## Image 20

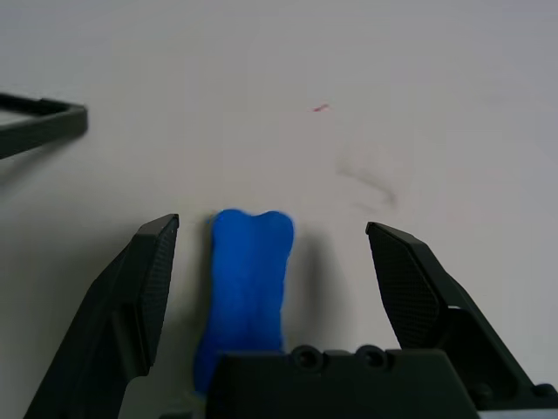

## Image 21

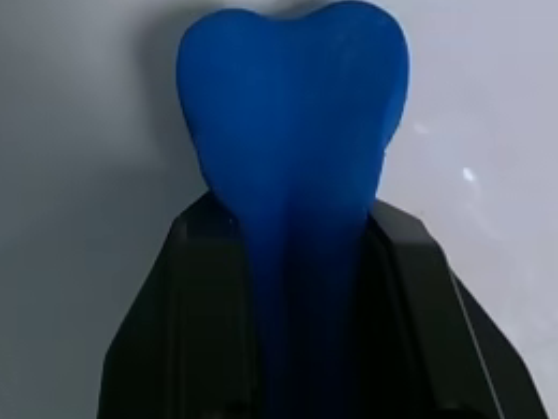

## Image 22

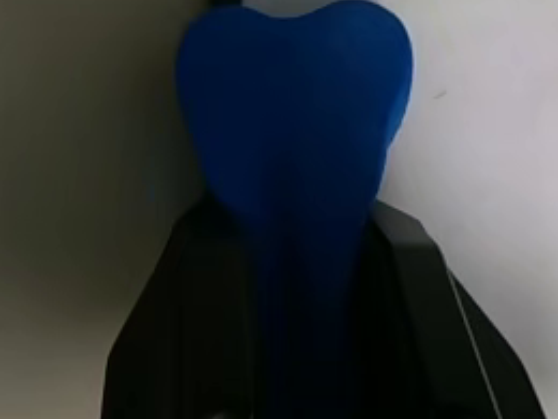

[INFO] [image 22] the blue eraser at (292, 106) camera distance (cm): 13
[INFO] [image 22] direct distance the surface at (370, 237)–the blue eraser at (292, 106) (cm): 2
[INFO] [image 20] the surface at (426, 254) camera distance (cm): 11
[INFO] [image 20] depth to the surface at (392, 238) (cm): 12
